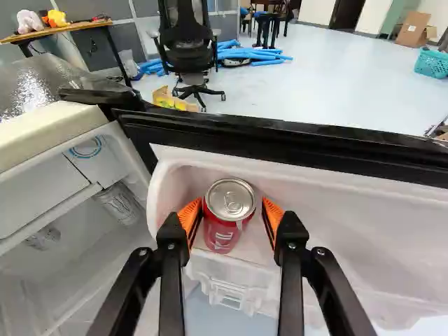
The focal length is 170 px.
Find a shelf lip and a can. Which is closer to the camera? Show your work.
Shelf lip: pixel (85, 194), depth ≈ 27.7 cm
Can: pixel (229, 202), depth ≈ 16.9 cm
Comparison: 16.9 < 27.7
Closer to the camera: can
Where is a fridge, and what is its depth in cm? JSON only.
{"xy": [366, 190], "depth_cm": 14.4}
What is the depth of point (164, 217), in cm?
17.4
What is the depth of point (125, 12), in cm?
213.4
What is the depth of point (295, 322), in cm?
7.9
